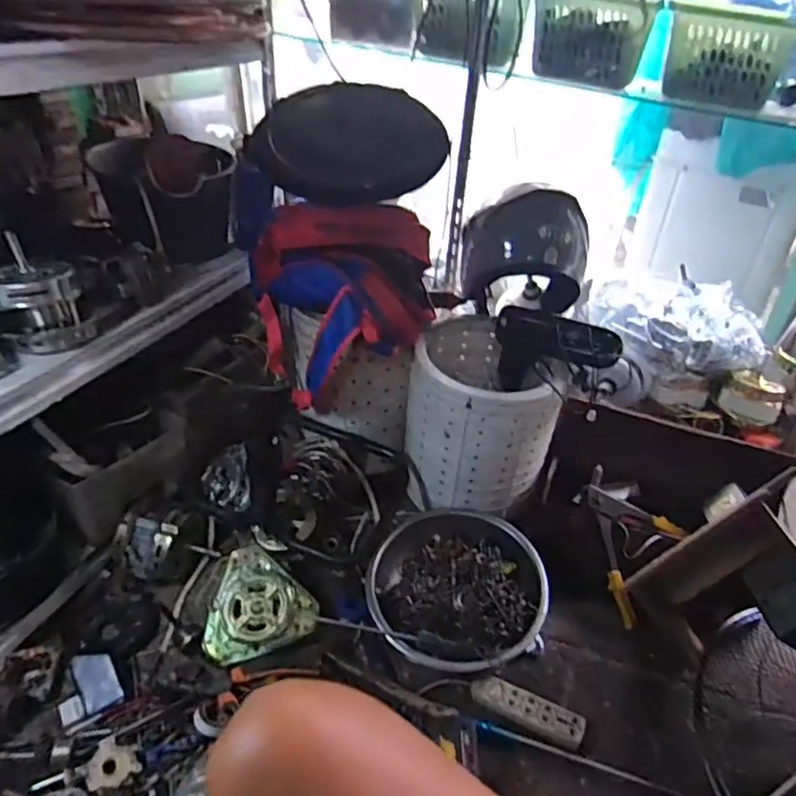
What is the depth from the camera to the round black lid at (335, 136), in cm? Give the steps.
Edge pixels: (244, 143), (451, 143)
Real size parallel to the image plane ≈ 35.1 cm
Size in pixels = 451 - 244 = 207 px
Focal length ≈ 610 px
Distance = focal length · real size / size in pixels = 610 · 35.1 / 207 = 103.4 cm
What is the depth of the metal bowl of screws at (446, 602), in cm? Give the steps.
Edge pixels: (365, 592), (550, 592)
Real size parallel to the image plane ≈ 31.4 cm
Size in pixels = 550 - 365 = 185 px
Distance = focal length · real size / size in pixels = 610 · 31.4 / 185 = 103.5 cm
